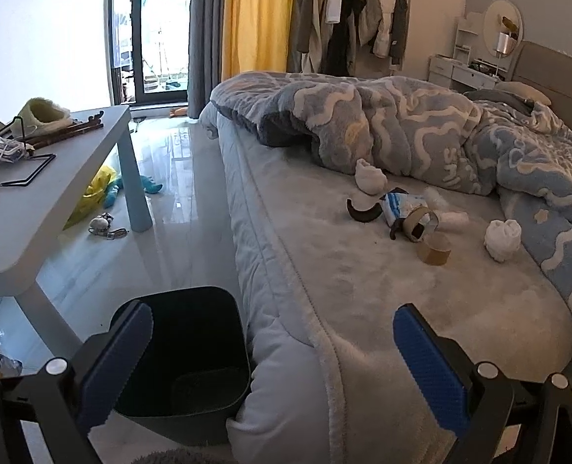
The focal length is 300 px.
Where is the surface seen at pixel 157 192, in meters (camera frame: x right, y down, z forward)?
(-0.560, -0.173, 1.239)

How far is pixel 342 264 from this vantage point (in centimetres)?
34.3

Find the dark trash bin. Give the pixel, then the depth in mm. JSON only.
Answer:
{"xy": [183, 365], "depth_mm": 616}

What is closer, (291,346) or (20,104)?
(291,346)

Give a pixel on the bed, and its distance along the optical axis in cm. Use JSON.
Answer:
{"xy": [444, 287], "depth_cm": 32.1}

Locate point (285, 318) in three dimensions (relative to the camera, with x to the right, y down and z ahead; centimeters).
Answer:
(0.0, 9.7, 32.9)

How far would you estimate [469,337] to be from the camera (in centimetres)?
26.5

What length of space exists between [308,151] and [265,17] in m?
1.664

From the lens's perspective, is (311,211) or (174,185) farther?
(174,185)

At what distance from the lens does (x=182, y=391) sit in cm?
59.0

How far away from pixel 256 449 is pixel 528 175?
616 mm

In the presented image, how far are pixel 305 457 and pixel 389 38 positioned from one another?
2.346 meters

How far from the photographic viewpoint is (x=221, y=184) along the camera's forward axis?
1.332 m

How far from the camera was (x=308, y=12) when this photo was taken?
1515 millimetres

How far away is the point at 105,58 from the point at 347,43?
1.788 m

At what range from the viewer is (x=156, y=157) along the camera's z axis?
1509 millimetres

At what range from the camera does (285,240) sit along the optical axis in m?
0.388

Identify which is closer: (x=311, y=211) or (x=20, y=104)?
(x=311, y=211)

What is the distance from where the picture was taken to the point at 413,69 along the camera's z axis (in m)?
2.209
